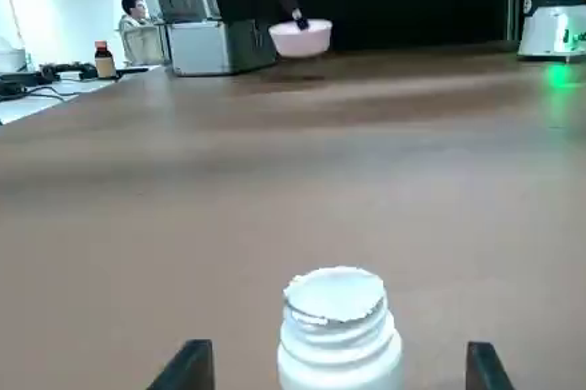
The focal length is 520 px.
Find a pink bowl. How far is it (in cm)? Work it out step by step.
Location: (291, 42)
Endpoints: (273, 41), (330, 36)
Size in the image = sqrt((330 - 273)**2 + (41 - 36)**2) = 57 px
Actual size ~ 10.1 cm
Distance = focal length * actual size / size in the image = 520 * 10.1 / 57 = 92.1 cm
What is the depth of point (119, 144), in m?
0.562
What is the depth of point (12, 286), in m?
0.265
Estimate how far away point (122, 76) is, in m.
1.383
